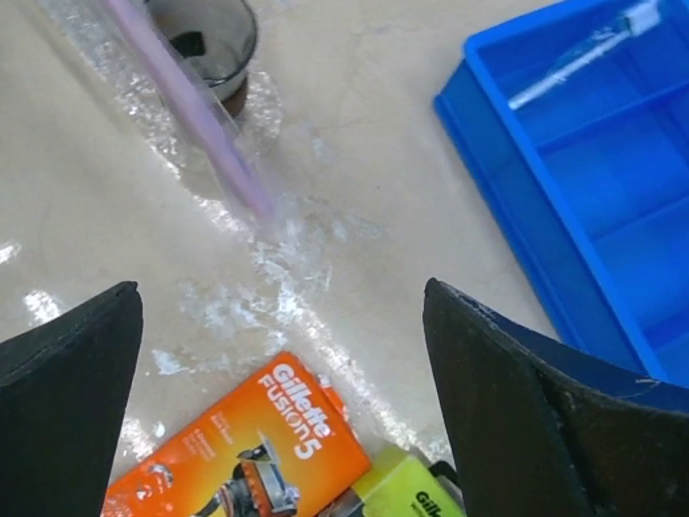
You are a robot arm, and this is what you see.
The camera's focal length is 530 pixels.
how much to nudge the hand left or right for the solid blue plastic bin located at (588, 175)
Right by 261 mm
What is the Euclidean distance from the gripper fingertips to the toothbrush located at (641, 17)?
Around 437 mm
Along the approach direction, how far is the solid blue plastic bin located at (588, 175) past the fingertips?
Around 241 mm
